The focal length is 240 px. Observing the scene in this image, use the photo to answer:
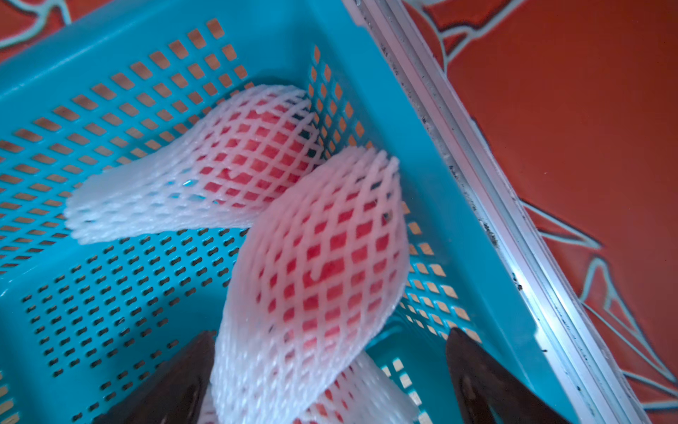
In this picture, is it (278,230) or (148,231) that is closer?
(278,230)

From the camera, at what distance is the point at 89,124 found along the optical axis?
0.129 m

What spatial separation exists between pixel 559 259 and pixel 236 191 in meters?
0.305

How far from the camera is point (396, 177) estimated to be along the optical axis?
100mm

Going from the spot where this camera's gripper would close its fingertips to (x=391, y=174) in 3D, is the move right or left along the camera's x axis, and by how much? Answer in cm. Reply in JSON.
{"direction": "right", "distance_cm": 2.4}

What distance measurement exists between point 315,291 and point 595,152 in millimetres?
216

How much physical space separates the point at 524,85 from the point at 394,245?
0.611 feet

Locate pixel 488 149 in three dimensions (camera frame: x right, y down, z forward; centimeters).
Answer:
(16.1, -5.5, 24.4)

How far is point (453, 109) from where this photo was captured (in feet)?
0.798

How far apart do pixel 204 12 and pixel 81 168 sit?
4.74 inches

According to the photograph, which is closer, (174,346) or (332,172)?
(332,172)

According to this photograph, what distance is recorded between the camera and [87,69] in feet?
0.355

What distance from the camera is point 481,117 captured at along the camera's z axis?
238 mm

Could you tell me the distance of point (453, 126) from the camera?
24.0cm

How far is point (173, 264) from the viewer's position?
0.200 metres

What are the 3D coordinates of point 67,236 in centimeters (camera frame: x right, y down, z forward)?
(-20.8, 2.2, 18.6)

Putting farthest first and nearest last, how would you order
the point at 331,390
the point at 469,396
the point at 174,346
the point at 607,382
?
1. the point at 607,382
2. the point at 174,346
3. the point at 331,390
4. the point at 469,396

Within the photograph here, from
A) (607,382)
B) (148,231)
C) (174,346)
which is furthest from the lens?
(607,382)

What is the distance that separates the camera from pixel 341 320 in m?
0.096

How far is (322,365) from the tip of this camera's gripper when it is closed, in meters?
0.012

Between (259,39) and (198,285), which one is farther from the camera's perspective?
(198,285)

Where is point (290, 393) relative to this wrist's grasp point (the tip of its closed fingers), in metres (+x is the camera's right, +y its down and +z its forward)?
(-0.018, 0.022, 0.005)

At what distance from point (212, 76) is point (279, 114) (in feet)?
0.150

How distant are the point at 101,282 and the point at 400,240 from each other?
24.9 cm

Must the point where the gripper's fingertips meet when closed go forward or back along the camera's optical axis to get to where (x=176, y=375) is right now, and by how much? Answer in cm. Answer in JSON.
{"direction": "back", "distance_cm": 2.3}

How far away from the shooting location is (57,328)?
0.638 ft

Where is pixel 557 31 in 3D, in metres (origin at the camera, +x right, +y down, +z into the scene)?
(0.146, -0.105, 0.152)
